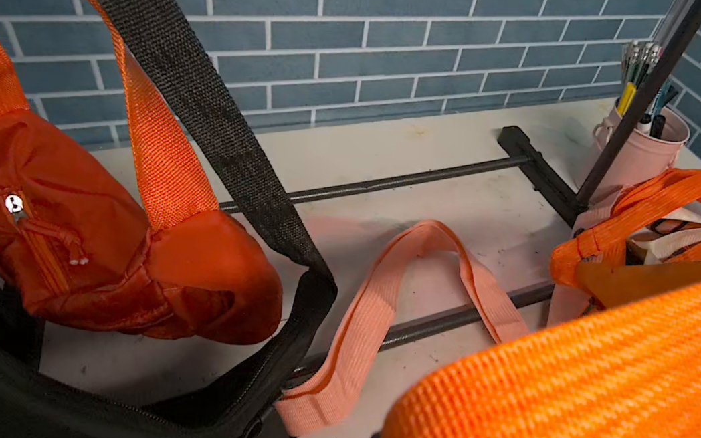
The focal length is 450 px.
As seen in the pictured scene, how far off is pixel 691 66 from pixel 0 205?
94.5cm

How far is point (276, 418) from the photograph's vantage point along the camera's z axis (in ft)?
1.122

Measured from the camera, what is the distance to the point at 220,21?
503 millimetres

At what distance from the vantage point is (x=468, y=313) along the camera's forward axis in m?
0.431

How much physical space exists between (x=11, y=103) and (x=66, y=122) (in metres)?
0.228

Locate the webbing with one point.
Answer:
(604,376)

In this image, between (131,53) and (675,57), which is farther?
(675,57)

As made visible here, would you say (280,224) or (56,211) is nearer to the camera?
(280,224)

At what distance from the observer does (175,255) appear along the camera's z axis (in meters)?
0.242

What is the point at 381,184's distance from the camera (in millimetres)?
537

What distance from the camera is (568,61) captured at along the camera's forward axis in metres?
0.727

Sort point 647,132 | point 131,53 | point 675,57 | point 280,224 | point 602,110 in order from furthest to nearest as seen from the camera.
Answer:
point 602,110 > point 647,132 > point 675,57 > point 280,224 > point 131,53

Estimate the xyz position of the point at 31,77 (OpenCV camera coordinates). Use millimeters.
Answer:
(-311, -134, 471)

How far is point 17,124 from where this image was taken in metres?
0.314

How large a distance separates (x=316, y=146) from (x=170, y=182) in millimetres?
361

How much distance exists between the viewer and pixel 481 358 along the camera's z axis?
3.03 inches

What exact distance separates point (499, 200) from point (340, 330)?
292 millimetres

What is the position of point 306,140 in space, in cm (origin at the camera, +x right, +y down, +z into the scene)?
(-5.5, -9.5, 57.9)
